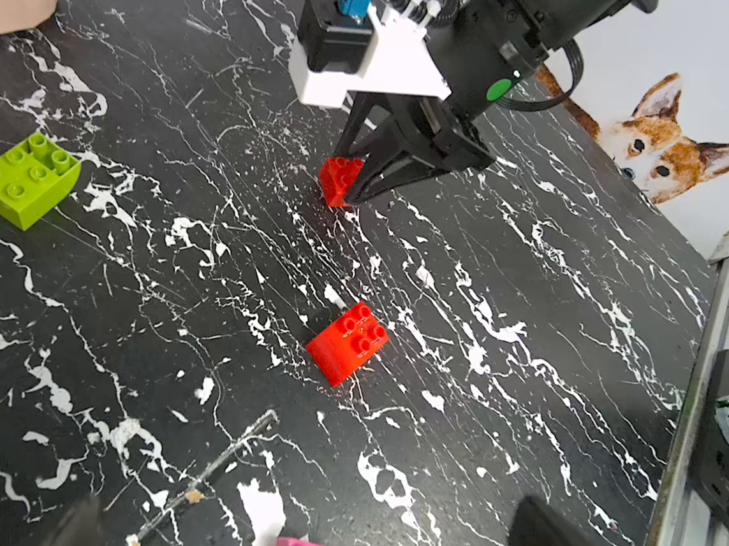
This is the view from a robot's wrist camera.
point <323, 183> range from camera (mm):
341
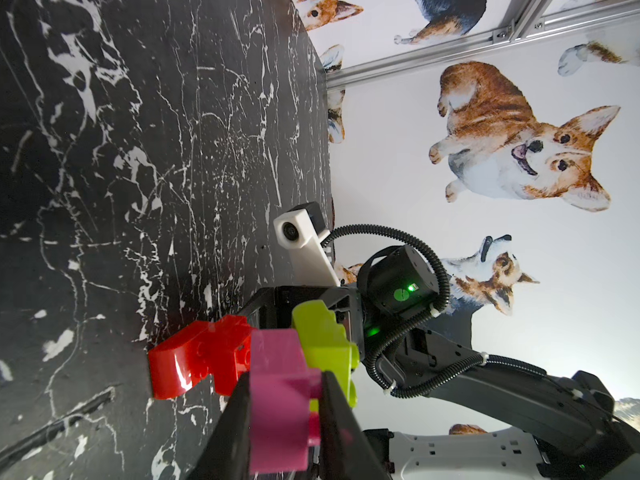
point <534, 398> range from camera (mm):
329
